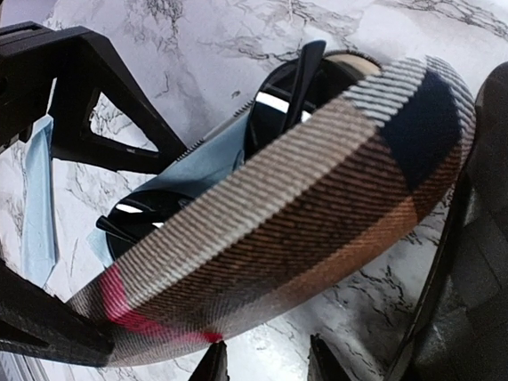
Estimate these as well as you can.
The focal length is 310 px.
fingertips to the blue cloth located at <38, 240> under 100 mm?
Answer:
No
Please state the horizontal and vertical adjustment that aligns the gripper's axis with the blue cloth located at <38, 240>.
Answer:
191 mm left; 35 mm down
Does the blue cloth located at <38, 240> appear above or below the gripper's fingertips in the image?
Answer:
Above
